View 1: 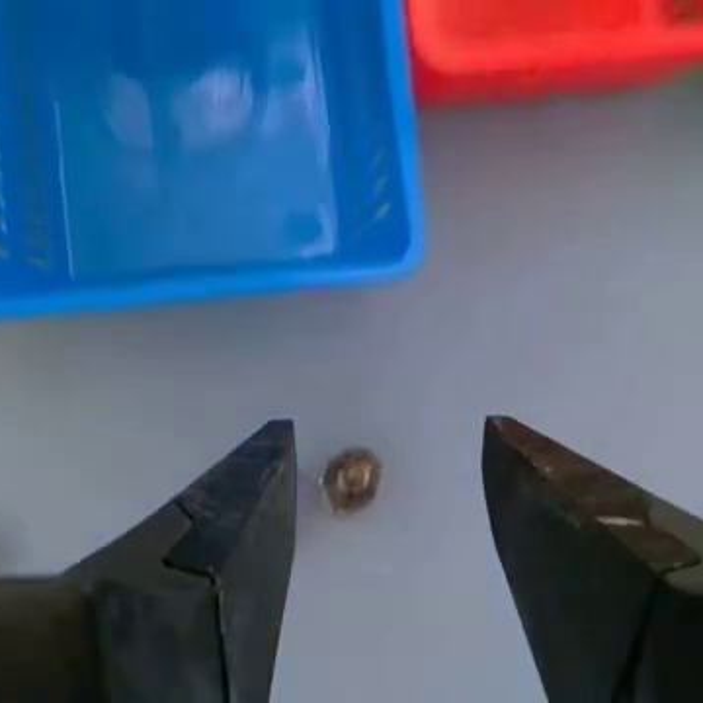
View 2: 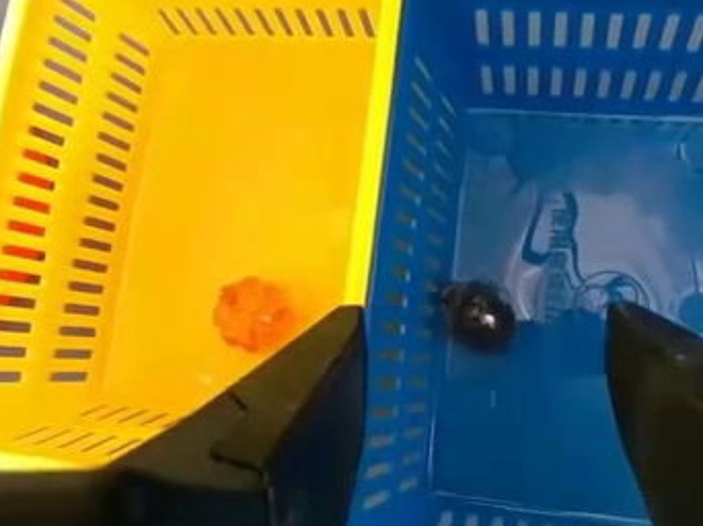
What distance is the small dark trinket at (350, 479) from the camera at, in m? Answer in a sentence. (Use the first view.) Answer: That's 0.193 m.
